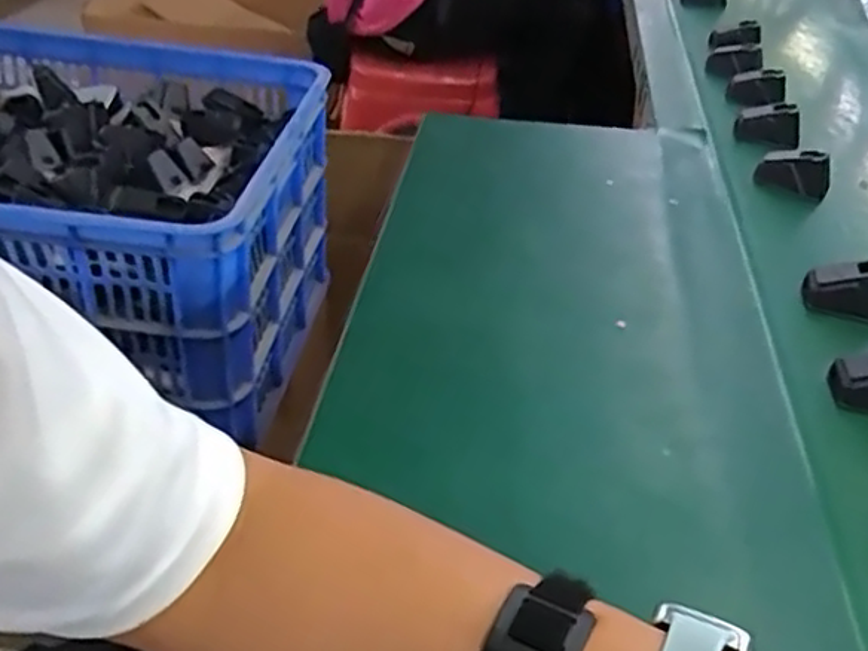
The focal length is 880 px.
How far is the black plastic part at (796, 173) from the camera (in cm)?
85.5
